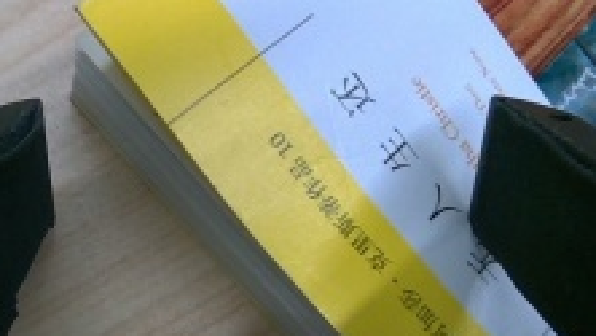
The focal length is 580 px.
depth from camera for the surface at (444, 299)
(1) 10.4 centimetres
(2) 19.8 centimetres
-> (1) 10.4 centimetres
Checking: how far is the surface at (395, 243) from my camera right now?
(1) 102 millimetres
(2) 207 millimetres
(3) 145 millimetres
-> (1) 102 millimetres
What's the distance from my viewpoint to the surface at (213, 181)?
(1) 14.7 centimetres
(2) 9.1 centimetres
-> (2) 9.1 centimetres
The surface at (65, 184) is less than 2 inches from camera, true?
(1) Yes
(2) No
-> (2) No
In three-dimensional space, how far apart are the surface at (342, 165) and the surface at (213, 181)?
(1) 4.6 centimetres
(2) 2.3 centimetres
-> (2) 2.3 centimetres
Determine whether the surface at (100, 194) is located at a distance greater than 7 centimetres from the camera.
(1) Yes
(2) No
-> (1) Yes
